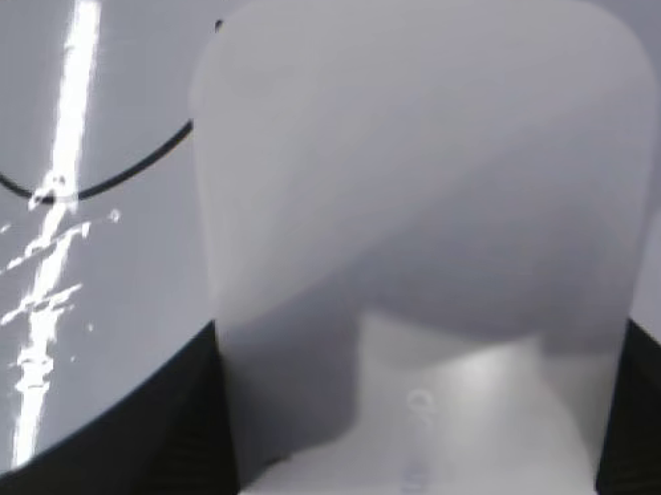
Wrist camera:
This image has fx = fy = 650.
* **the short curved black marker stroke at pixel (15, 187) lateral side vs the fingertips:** Left.
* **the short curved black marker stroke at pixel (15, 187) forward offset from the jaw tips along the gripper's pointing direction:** 0.068 m.
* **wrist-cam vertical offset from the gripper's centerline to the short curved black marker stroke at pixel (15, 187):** Up 0.005 m.
